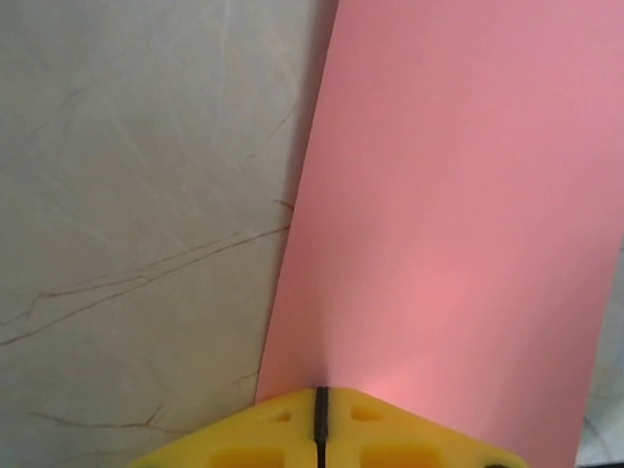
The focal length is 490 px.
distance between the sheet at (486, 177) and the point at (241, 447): 65 mm
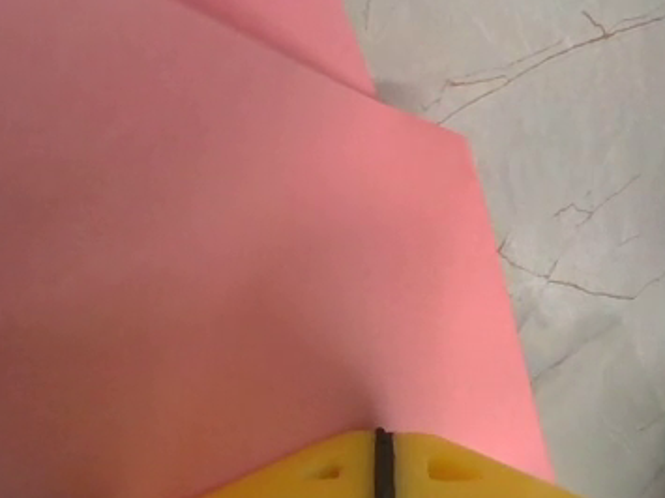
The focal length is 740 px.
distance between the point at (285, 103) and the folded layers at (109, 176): 19 mm
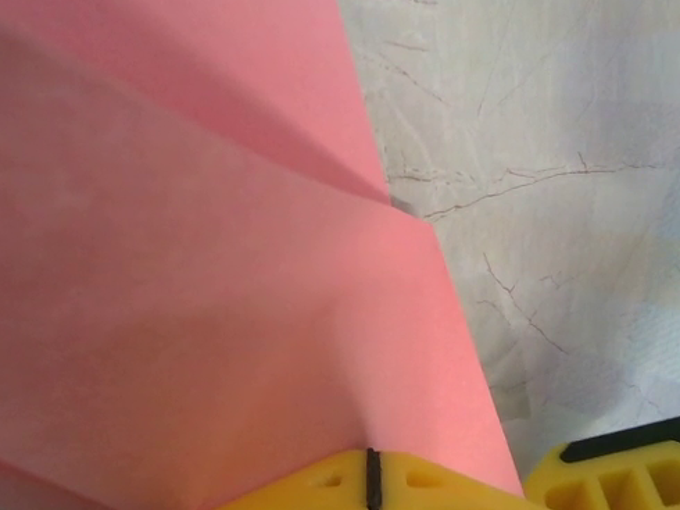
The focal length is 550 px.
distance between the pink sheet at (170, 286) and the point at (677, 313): 233 mm
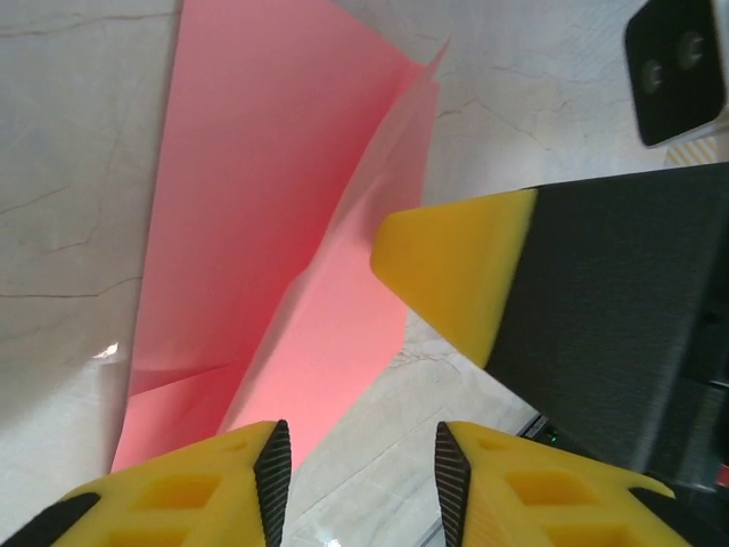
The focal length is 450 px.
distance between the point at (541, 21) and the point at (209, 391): 213 mm
